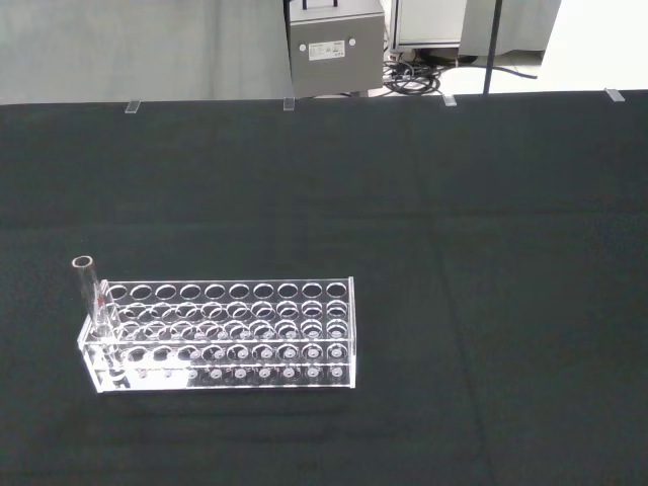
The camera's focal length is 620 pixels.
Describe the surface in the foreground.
flat surface covered in black cloth
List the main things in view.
clear rack, test tube, grey box, black cables, tape pieces
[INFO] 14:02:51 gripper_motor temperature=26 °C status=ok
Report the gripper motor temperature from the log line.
26 °C
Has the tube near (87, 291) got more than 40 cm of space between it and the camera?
yep
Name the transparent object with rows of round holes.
test tube rack
